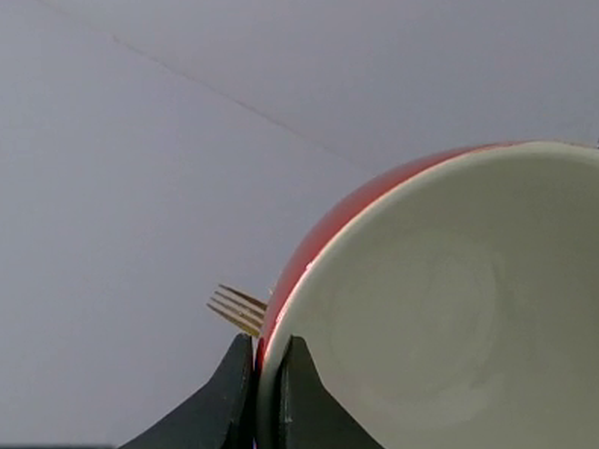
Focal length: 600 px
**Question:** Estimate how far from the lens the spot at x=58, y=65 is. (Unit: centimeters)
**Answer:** 53.3 cm

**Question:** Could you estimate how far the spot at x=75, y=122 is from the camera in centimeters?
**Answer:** 51.3 cm

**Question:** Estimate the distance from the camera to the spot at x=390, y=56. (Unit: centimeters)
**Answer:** 50.9 cm

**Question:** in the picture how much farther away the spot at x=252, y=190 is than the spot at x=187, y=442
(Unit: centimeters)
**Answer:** 47.3 cm

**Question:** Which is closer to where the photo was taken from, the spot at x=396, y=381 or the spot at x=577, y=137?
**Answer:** the spot at x=396, y=381

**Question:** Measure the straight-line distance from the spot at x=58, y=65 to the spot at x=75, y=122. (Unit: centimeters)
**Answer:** 6.0 cm

